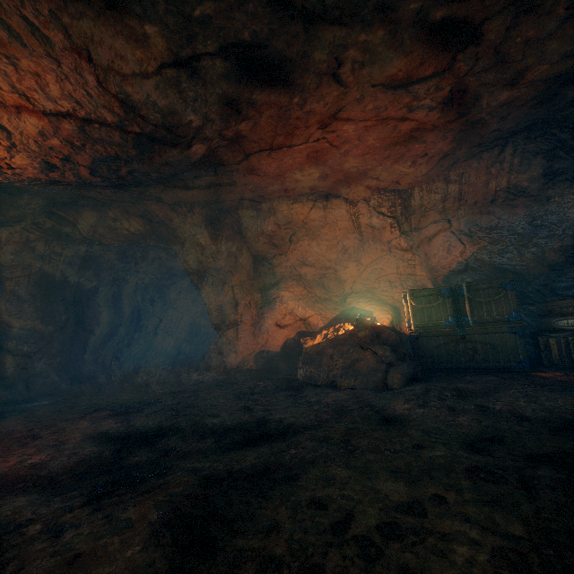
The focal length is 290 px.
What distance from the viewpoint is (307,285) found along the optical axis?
33.9 feet

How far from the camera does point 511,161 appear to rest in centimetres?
694

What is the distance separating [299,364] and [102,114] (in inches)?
239

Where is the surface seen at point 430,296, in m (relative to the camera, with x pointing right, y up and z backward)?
(3.16, -0.21, -6.34)

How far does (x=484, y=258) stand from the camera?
7.95 meters

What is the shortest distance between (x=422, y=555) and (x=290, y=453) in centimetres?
171

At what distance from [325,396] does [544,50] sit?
625cm

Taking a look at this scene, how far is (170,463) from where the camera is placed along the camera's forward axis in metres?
3.34

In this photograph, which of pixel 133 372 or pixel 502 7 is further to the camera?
pixel 133 372

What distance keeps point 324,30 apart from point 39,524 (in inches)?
228

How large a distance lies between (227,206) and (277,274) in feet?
9.36

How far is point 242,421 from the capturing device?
4.32 metres

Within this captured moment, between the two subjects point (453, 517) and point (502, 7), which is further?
point (502, 7)

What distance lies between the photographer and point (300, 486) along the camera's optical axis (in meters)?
2.50

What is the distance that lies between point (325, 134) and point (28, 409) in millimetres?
8893

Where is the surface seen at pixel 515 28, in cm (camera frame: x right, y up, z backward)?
(298, 337, -374)

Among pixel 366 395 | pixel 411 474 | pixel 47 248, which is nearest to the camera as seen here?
pixel 411 474

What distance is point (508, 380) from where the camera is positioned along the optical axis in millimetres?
4938

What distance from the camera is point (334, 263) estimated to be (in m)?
10.2

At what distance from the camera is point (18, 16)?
3260 millimetres

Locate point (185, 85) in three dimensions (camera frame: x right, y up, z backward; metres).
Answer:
(-1.38, 2.73, -3.90)

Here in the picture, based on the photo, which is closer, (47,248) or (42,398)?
(42,398)

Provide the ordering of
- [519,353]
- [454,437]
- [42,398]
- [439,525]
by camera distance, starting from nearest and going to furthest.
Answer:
[439,525], [454,437], [519,353], [42,398]
